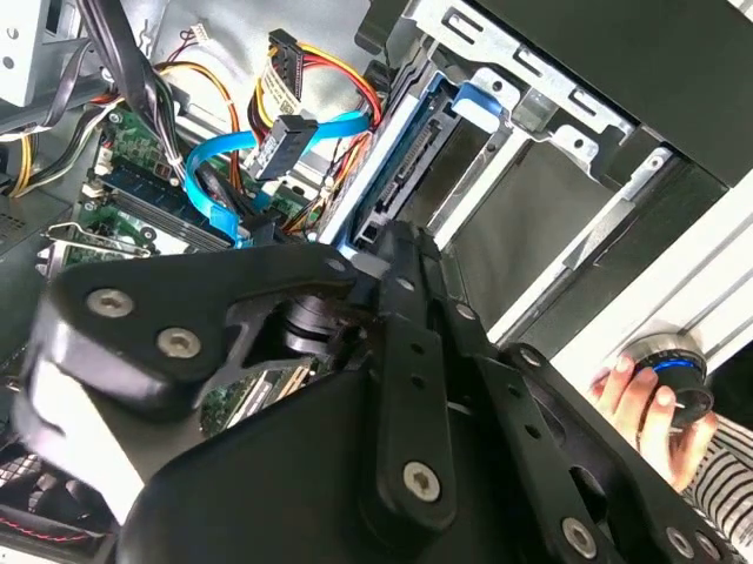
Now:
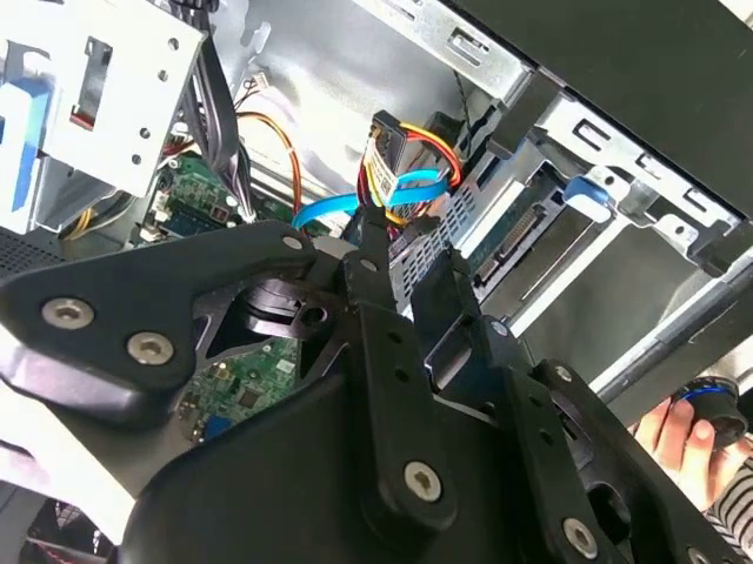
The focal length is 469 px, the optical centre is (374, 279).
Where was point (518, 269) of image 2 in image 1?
[418, 192]
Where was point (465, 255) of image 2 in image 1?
[366, 179]
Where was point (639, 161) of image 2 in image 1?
[517, 56]
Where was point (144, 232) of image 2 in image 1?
[86, 187]
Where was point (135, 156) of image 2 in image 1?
[7, 59]
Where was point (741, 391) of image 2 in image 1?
[711, 368]
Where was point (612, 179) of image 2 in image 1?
[499, 84]
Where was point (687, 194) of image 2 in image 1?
[573, 95]
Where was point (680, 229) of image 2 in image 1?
[579, 143]
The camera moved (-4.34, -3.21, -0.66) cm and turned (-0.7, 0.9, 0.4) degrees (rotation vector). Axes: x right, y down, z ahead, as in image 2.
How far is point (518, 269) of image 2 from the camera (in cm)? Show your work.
Match in image 1: (418, 192)
Lens distortion: small
With the camera's turn undone = (418, 192) rotated by (0.7, -0.9, -0.4) degrees = (410, 186)
Disparity in x = 410 - 518 = -108 px
Pixels from centre = 410 - 374 = 36 px
Depth = (focal length * move right - pixels from centre * move ahead) / disparity = (469 * (-4.34) - 36 * (-0.66)) / (-108) = (-2035.46 - (-23.76)) / (-108) = -2011.7 / (-108) = 18.6 cm
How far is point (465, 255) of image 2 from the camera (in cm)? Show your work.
Match in image 1: (366, 179)
Lens distortion: small
With the camera's turn undone = (366, 179) rotated by (0.7, -0.9, -0.4) degrees = (358, 173)
Disparity in x = 358 - 465 = -107 px
Pixels from centre = 358 - 374 = -16 px
Depth = (focal length * move right - pixels from centre * move ahead) / disparity = (469 * (-4.34) - (-16) * (-0.66)) / (-107) = (-2035.46 - 10.56) / (-107) = -2046.02 / (-107) = 19.1 cm
